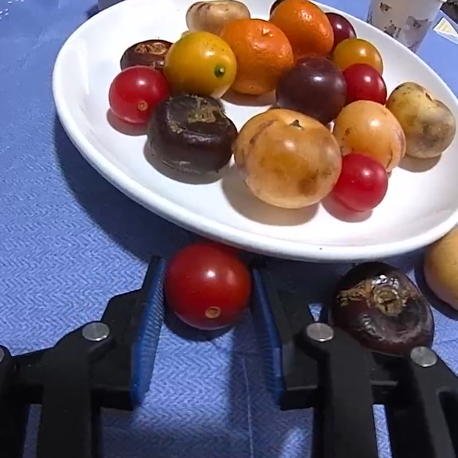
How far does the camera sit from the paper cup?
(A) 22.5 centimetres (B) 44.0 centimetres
A

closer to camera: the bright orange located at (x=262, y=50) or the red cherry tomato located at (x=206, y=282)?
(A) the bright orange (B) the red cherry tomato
B

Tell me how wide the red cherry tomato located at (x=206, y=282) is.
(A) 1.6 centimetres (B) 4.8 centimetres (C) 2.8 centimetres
C

